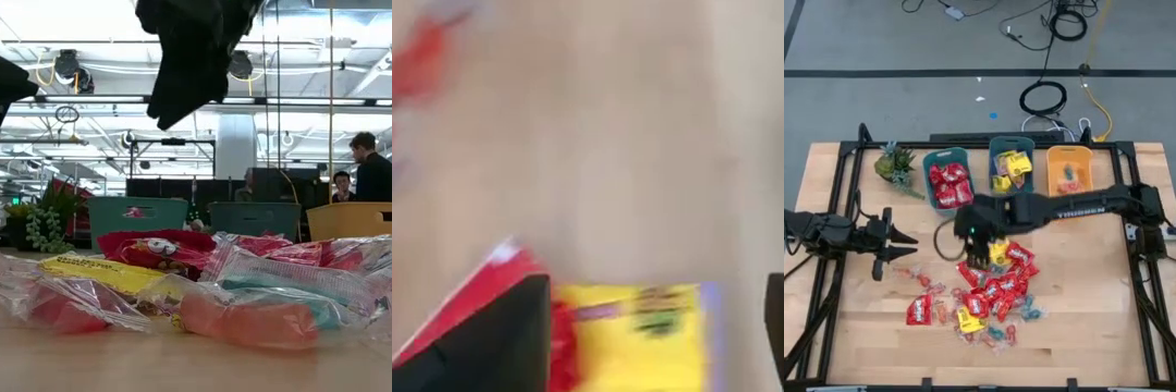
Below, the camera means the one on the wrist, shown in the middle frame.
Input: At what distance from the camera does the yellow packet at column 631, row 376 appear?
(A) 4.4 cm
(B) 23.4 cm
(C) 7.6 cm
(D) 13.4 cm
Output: (B) 23.4 cm
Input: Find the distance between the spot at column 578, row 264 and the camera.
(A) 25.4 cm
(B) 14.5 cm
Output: (A) 25.4 cm
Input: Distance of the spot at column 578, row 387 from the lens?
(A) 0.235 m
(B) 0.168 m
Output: (A) 0.235 m
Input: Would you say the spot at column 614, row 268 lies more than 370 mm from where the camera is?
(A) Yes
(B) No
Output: (B) No
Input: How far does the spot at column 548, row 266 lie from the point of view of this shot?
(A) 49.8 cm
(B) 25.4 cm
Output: (B) 25.4 cm
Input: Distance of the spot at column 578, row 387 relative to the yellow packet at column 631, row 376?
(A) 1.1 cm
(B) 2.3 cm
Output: (B) 2.3 cm
